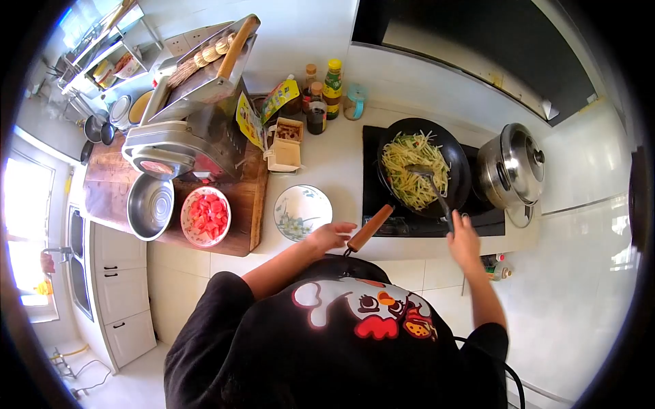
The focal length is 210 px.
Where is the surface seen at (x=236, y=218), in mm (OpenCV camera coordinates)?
(-285, 58, 627)

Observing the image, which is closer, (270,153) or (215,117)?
(215,117)

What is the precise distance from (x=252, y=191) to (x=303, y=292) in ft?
1.580

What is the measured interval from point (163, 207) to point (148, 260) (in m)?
1.031

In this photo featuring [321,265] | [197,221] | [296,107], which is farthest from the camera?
[296,107]

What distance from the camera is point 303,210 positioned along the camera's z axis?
679 millimetres

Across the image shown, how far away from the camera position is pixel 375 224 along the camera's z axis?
19.52 inches

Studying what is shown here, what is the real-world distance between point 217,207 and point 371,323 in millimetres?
544

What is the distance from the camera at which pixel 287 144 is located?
67.2cm

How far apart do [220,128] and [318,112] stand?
291mm

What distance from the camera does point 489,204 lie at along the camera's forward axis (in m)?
0.727

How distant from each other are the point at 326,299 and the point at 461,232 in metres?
0.358

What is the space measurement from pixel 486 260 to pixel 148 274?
2688 millimetres

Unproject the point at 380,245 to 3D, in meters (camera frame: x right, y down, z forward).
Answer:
(0.378, 0.319, 1.405)

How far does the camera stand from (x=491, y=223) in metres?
0.757

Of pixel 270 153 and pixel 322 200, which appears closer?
pixel 270 153

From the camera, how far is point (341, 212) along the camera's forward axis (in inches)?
26.06

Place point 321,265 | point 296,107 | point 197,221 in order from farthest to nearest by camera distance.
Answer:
1. point 296,107
2. point 197,221
3. point 321,265

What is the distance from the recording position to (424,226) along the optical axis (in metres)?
0.691

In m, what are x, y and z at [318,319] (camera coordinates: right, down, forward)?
(-0.008, 0.131, 0.202)

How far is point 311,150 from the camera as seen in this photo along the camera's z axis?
712mm

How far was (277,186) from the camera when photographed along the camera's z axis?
69.1 cm
